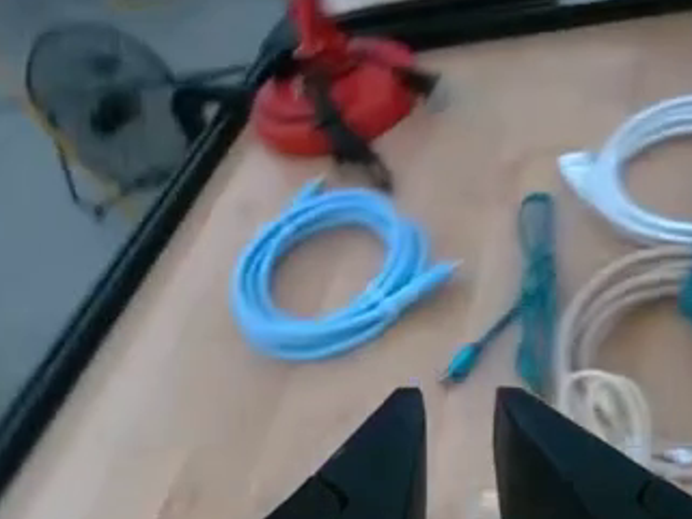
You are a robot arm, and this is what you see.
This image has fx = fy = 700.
What is the depth value of pixel (572, 414), in cm? -> 29.3 cm.
Do you think pixel (93, 233) or pixel (514, 377) is closer to the camera? -> Pixel (514, 377).
From the camera, how far is pixel (617, 13), in cm? -> 56.6 cm.
Can you tell how far pixel (656, 115) is from the camera, in cm? -> 43.0 cm.
